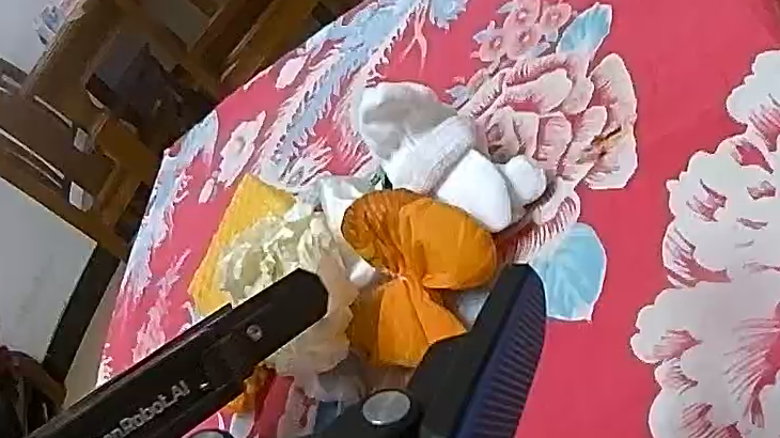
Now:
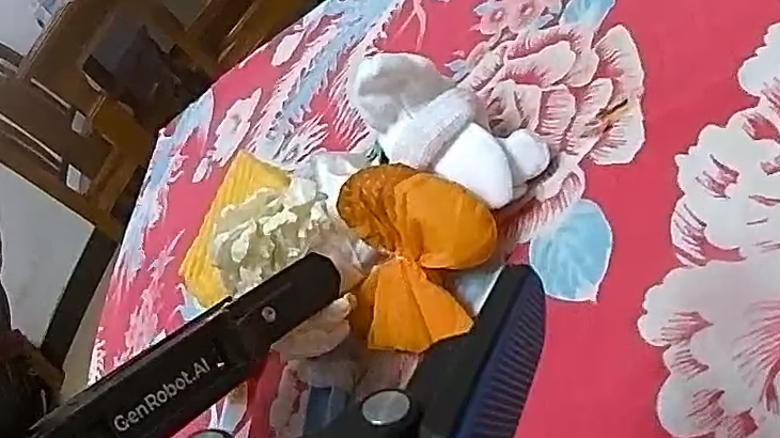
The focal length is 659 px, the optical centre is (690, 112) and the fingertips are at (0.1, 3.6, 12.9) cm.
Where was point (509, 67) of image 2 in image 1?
[507, 94]
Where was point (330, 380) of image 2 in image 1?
[338, 395]
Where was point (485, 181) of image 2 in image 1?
[485, 205]
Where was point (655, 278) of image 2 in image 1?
[647, 298]
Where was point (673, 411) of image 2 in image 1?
[664, 425]
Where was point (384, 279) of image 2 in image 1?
[388, 298]
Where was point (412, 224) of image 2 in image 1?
[416, 247]
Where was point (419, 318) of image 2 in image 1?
[422, 335]
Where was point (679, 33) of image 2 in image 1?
[670, 61]
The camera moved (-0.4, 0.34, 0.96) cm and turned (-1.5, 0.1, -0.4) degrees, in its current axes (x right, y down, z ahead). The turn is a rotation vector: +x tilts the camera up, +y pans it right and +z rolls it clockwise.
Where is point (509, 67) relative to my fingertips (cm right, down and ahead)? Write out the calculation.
In image 1: (507, 94)
Lens distortion: small
Corrected for the turn = (507, 94) rotated by (1.5, -0.1, 0.4) degrees = (506, 75)
Shift in y = 75 − 67 = 8 px, too small to triangulate
Depth ≈ 29.8 cm
Right of the camera ≈ -8.4 cm
Down from the camera ≈ -2.1 cm
From the fingertips = (right, down, depth) − fingertips = (-8.4, -2.1, 29.8) − (0.1, 3.6, 12.9) = (-8.5, -5.7, 16.9) cm
If I closed now, would that point be between the fingertips? no
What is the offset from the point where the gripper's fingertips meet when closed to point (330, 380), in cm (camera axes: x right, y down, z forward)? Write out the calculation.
In image 1: (338, 395)
Lens distortion: too large to triangulate
Depth ≈ 20.9 cm
Right of the camera ≈ -13.7 cm
Down from the camera ≈ 10.2 cm
From the fingertips = (right, down, depth) − fingertips = (-13.7, 10.2, 20.9) − (0.1, 3.6, 12.9) = (-13.8, 6.6, 8.0) cm
If I closed now, would that point be between the fingertips? no
